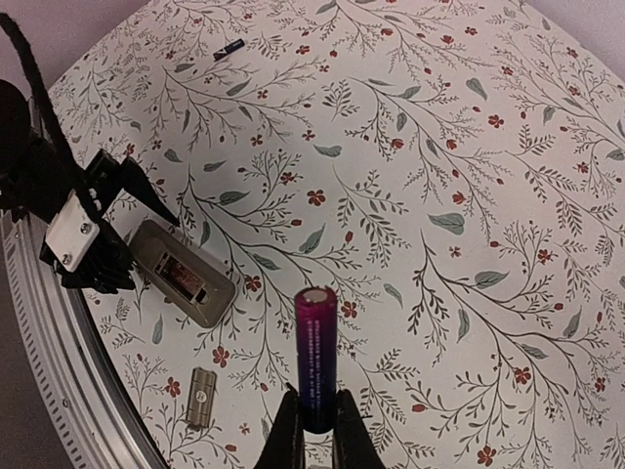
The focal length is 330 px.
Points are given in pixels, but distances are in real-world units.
The direct distance between the spot at pixel x=162, y=206 and the spot at pixel x=149, y=338 works out to one hundred thirty-three millimetres.
The depth of the spot at pixel x=256, y=161 is three hundred twenty-six millimetres.
The nearer to the camera, of the spot at pixel x=27, y=179 and the spot at pixel x=240, y=256, is the spot at pixel x=27, y=179.
The Euclidean distance from the spot at pixel x=512, y=393 to the spot at pixel x=256, y=161 measures three hundred twenty-one millimetres.
In the depth comparison of the spot at pixel x=149, y=338 and the spot at pixel x=512, y=393, the closer one is the spot at pixel x=512, y=393.
In the real scene, the spot at pixel x=27, y=179 and the spot at pixel x=240, y=256 are separated by one hundred ninety-eight millimetres, point to point.
